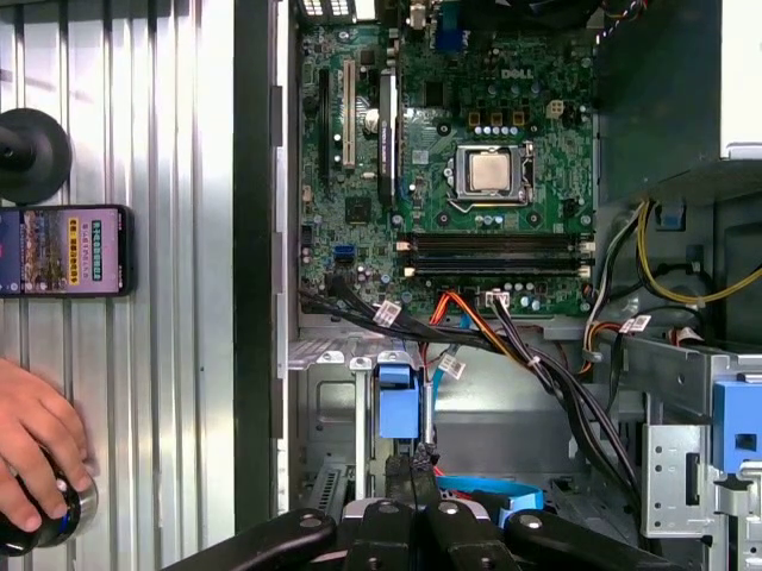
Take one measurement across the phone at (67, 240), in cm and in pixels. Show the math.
Actual span: about 7.8 cm
Edges: (67, 206), (67, 296)
Span in pixels = 296 - 206 = 90 px
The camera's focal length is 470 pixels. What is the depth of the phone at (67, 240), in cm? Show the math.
Depth = focal length * actual span / span in pixels = 470 * 7.8 / 90 = 40.7 cm
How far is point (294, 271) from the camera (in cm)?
37.6
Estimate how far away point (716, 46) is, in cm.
25.3
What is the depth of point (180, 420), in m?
0.420
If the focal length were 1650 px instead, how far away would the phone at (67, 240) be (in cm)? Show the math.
Depth = focal length * actual span / span in pixels = 1650 * 7.8 / 90 = 143.0 cm
